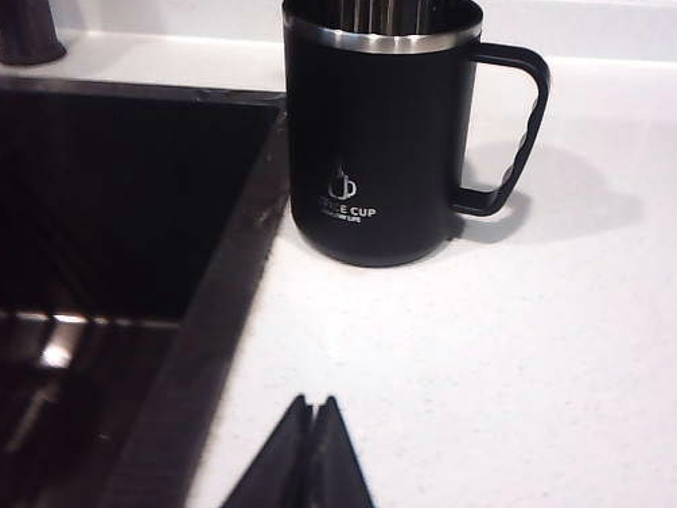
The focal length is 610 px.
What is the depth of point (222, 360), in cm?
22.5
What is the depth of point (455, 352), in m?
0.24
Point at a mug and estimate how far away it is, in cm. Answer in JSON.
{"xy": [381, 55], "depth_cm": 22.2}
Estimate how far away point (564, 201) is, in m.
0.34
